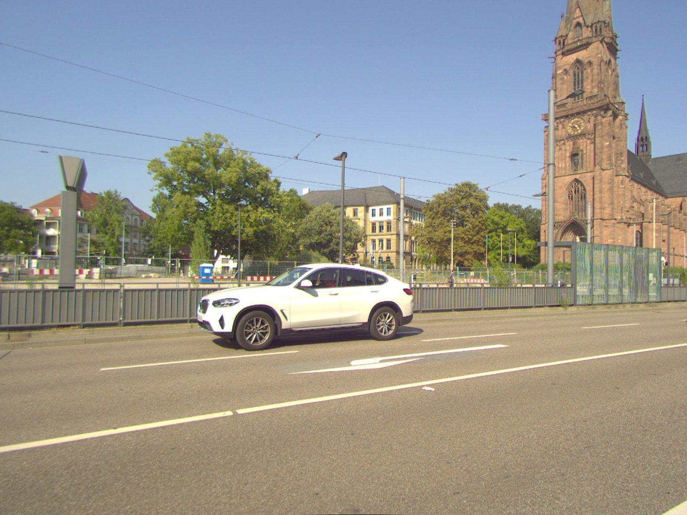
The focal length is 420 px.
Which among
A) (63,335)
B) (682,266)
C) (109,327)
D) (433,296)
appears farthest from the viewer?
(682,266)

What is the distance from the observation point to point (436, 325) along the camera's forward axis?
11.5 meters

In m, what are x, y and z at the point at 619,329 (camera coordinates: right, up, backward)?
(7.15, -1.80, -10.67)

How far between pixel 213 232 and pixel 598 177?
68806mm

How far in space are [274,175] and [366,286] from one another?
6655 centimetres

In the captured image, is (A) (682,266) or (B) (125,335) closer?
(B) (125,335)

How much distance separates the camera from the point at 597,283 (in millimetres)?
18747

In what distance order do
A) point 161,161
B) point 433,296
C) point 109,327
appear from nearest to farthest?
point 109,327 → point 433,296 → point 161,161

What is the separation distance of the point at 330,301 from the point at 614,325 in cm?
872

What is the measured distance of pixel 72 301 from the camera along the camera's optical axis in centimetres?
918

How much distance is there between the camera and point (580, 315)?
14770 millimetres

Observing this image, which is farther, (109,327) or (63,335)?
(109,327)

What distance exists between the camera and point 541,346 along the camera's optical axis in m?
7.88

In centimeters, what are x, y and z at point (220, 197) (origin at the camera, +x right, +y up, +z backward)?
(-1776, 830, -6188)

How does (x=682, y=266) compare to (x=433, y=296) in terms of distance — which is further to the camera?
(x=682, y=266)

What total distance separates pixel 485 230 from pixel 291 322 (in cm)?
7561

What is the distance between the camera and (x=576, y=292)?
1809 centimetres

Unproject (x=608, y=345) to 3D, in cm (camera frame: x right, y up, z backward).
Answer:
(507, -162, -787)

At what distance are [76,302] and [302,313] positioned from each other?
197 inches

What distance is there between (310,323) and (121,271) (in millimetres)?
70695

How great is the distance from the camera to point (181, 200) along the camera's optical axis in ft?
186

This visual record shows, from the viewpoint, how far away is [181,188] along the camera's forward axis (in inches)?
2414

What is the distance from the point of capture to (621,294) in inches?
780
